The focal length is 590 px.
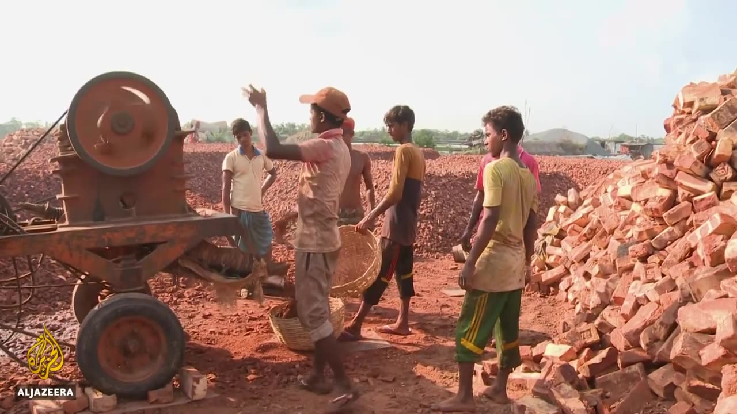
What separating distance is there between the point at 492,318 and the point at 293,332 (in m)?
1.75

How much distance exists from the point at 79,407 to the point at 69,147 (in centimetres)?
167

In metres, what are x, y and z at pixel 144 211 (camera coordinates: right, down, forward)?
(-1.55, 0.03, 4.09)

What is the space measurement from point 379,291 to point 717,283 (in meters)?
2.59

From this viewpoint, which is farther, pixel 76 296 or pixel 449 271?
pixel 449 271

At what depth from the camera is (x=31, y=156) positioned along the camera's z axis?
1811 centimetres

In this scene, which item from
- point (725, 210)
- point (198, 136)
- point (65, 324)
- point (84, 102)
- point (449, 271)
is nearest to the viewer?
point (84, 102)

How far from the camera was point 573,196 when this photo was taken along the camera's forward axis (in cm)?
783

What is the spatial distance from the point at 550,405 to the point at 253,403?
1.93m

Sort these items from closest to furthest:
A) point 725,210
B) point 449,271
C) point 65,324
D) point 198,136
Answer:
1. point 725,210
2. point 65,324
3. point 449,271
4. point 198,136

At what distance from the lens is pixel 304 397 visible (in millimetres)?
4078

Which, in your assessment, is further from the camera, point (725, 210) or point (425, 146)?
point (425, 146)

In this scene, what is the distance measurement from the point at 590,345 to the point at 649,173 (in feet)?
8.42

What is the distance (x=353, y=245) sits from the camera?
231 inches

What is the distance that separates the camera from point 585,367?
13.7 ft

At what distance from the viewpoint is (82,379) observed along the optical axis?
4277 mm

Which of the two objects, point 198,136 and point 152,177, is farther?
point 198,136

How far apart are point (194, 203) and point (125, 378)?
417 inches

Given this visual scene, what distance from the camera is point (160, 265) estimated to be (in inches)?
157

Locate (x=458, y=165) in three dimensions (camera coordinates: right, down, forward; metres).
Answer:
(2.47, -1.14, 16.19)

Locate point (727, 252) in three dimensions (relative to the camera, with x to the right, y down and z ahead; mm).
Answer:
(2497, 314, 4113)

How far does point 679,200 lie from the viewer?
215 inches

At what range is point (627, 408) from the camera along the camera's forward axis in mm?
3709
